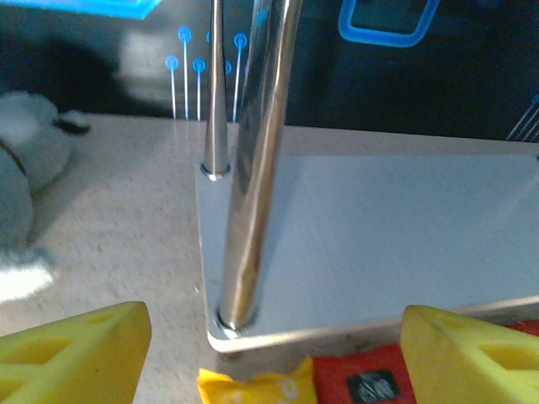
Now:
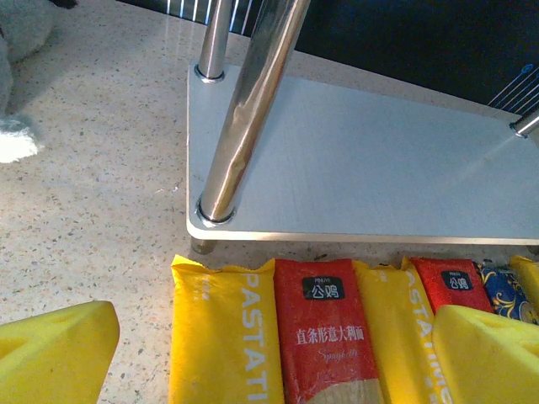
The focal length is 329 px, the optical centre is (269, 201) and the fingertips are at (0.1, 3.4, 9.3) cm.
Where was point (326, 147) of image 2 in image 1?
[346, 222]
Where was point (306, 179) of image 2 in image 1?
[330, 261]
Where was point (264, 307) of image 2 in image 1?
out of view
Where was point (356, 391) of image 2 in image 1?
out of view
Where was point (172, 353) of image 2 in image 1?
out of view
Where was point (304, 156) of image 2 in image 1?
[323, 236]
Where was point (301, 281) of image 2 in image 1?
[346, 381]
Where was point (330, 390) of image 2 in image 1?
out of view
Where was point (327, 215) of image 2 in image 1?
[360, 298]
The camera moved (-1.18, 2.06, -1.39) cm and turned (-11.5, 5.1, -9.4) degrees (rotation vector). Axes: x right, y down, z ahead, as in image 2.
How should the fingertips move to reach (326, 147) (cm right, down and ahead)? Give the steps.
Match in image 1: (346, 222)
Lens distortion: small
Corrected for the turn = (346, 222) rotated by (11.5, -5.1, 9.4) degrees = (317, 166)
Parallax in y = 166 - 147 = 19 px
Pixels from centre = 166 - 201 = -35 px
Depth = (focal length * move down - pixels from centre * move ahead) / parallax = (329 * 2.06 - (-35) * (-1.39)) / 19 = (677.74 - 48.65) / 19 = 629.09 / 19 = 33.1 cm
Right of the camera = (x - centre x) * depth / focal length = (326 - 269) * 33.1 / 329 = 5.7 cm
Down from the camera = (y - centre y) * depth / focal length = (147 - 201) * 33.1 / 329 = -5.4 cm
From the fingertips = (right, down, depth) - fingertips = (5.7, -5.4, 33.1) - (0.1, 3.4, 9.3) = (5.6, -8.8, 23.8) cm
Is that point where the fingertips would close? no
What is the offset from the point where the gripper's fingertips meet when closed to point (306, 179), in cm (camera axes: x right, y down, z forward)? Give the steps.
Match in image 1: (330, 261)
Lens distortion: small
Corrected for the turn = (330, 261) rotated by (11.5, -5.1, 9.4) degrees = (294, 201)
Parallax in y = 201 - 179 = 22 px
Pixels from centre = 201 - 201 = 0 px
Depth = (focal length * move down - pixels from centre * move ahead) / parallax = (329 * 2.06 - 0 * (-1.39)) / 22 = (677.74 - 0) / 22 = 677.74 / 22 = 30.8 cm
Right of the camera = (x - centre x) * depth / focal length = (306 - 269) * 30.8 / 329 = 3.5 cm
Down from the camera = (y - centre y) * depth / focal length = (179 - 201) * 30.8 / 329 = -2.1 cm
From the fingertips = (right, down, depth) - fingertips = (3.5, -2.1, 30.8) - (0.1, 3.4, 9.3) = (3.4, -5.5, 21.5) cm
Is that point where the fingertips would close? no
